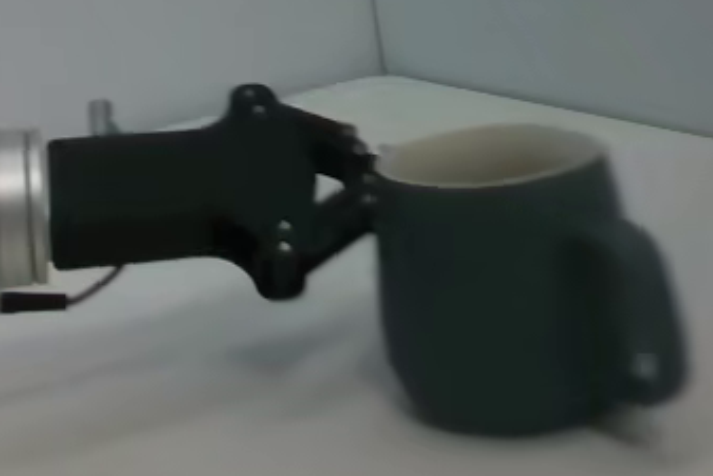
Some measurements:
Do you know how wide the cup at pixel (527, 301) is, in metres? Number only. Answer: 0.100
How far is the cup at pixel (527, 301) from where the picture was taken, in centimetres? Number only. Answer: 41.9
